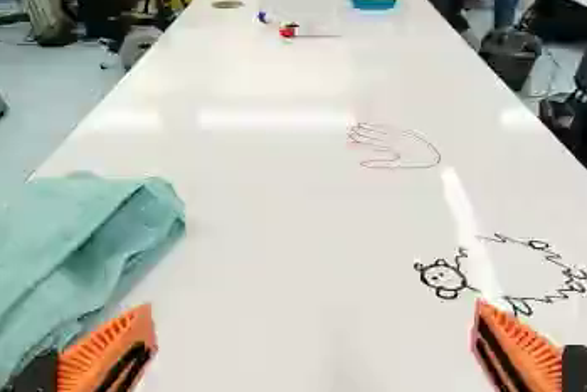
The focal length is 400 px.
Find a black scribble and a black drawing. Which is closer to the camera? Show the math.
Black scribble: at (402, 147), depth ≈ 46.9 cm
Black drawing: at (448, 278), depth ≈ 31.2 cm
Comparison: 31.2 < 46.9
Answer: black drawing
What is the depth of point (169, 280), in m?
0.31
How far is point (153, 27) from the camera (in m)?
2.86
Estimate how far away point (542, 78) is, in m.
2.67
